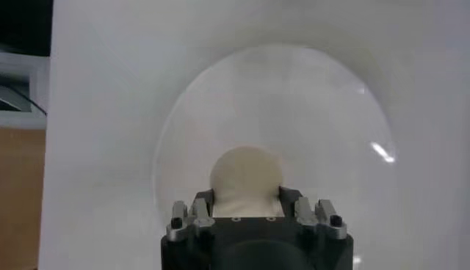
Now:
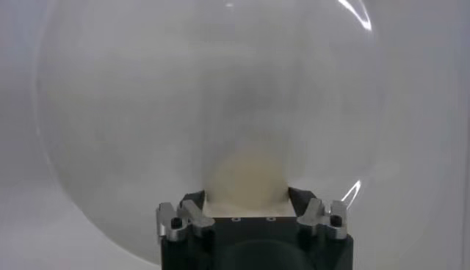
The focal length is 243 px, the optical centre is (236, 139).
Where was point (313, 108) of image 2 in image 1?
[341, 181]
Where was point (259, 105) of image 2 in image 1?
[301, 176]
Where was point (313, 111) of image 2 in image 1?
[340, 184]
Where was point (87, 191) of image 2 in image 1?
hidden
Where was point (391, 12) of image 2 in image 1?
[407, 110]
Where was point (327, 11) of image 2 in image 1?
[358, 112]
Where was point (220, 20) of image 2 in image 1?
[279, 115]
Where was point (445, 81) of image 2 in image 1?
[450, 165]
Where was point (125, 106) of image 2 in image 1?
[207, 172]
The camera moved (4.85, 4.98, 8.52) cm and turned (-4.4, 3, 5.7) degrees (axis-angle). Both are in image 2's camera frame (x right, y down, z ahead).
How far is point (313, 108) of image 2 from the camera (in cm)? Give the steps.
Match in image 1: (341, 181)
Lens distortion: small
Corrected for the turn = (341, 181) rotated by (4.4, -3, -5.7) degrees = (328, 152)
Disparity in y = 152 − 108 = 44 px
Pixels from centre = 152 − 139 = 13 px
Depth = (focal length × move down − pixels from centre × move ahead) ÷ disparity = (243 × 4.98 − 13 × 8.52) ÷ 44 = (1210.14 − 110.76) ÷ 44 = 1099.38 ÷ 44 = 25.0 cm
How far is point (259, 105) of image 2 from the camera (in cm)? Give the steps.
Match in image 1: (301, 176)
Lens distortion: small
Corrected for the turn = (301, 176) rotated by (4.4, -3, -5.7) degrees = (289, 151)
Disparity in y = 151 − 105 = 46 px
Pixels from centre = 151 − 139 = 12 px
Depth = (focal length × move down − pixels from centre × move ahead) ÷ disparity = (243 × 4.98 − 12 × 8.52) ÷ 46 = (1210.14 − 102.24) ÷ 46 = 1107.9 ÷ 46 = 24.1 cm
